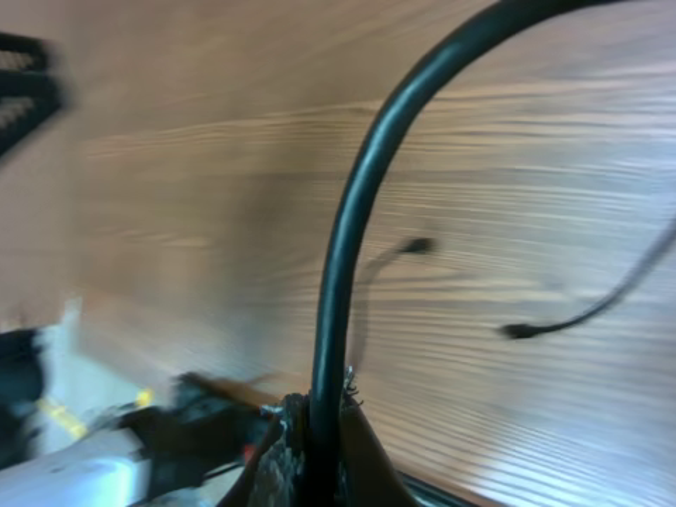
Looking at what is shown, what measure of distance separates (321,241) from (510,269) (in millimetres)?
207

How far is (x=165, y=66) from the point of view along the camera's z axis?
0.701 m

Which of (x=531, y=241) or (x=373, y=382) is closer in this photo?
(x=531, y=241)

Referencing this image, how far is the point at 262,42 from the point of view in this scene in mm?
567

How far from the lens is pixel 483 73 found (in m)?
0.396

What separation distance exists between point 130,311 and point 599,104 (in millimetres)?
736

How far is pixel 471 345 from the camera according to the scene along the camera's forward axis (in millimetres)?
407

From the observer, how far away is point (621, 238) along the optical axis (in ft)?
1.100

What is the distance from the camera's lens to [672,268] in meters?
0.317

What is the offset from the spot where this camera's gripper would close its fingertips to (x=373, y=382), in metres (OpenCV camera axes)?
(0.038, 0.098, 0.377)

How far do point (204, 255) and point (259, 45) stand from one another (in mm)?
289

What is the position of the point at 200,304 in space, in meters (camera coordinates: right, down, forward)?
(-0.197, 0.074, 0.652)

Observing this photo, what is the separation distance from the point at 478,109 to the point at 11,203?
85.5 cm

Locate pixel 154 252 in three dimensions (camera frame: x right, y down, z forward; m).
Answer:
(-0.295, -0.001, 0.728)

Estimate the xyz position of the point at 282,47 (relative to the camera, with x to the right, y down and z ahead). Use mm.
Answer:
(-67, -248, 546)

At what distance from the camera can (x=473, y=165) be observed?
0.402m

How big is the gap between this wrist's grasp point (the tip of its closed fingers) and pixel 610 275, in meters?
0.319

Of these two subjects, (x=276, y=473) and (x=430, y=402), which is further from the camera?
(x=430, y=402)

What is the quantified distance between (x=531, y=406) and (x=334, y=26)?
1.393ft

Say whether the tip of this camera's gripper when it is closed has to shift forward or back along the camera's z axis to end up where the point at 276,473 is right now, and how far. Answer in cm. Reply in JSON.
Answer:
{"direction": "back", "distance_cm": 3.3}

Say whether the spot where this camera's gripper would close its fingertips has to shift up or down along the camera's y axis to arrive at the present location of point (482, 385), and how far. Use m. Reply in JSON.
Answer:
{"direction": "down", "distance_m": 0.081}

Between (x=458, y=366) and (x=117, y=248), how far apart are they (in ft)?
2.115

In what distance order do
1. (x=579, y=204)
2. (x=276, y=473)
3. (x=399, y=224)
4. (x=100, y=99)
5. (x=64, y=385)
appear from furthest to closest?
1. (x=64, y=385)
2. (x=100, y=99)
3. (x=399, y=224)
4. (x=579, y=204)
5. (x=276, y=473)

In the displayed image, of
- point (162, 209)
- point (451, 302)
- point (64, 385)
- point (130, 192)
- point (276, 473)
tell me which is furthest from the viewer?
point (64, 385)

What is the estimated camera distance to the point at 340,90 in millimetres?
492

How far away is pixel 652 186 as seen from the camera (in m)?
0.323
